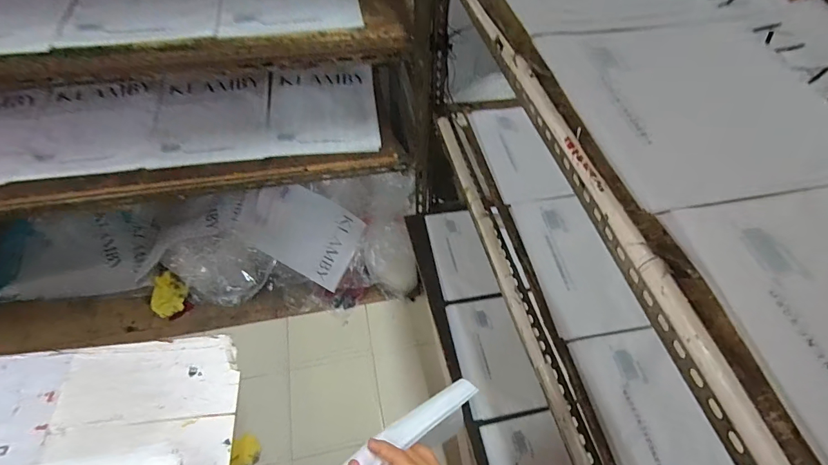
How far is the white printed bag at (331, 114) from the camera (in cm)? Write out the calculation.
Edge pixels: (269, 110), (377, 110)
Actual size ≈ 31.3 cm
Size in pixels = 377 − 269 = 108 px
Focal length ≈ 420 px
Distance from the camera = focal length × actual size ÷ size in pixels = 420 × 31.3 ÷ 108 = 121.7 cm
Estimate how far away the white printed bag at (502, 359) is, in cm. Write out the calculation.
Edge pixels: (481, 299), (512, 414)
Actual size ≈ 30.1 cm
Size in pixels = √((512 − 481)² + (414 − 299)²) = 119 px
Distance from the camera = focal length × actual size ÷ size in pixels = 420 × 30.1 ÷ 119 = 106.2 cm
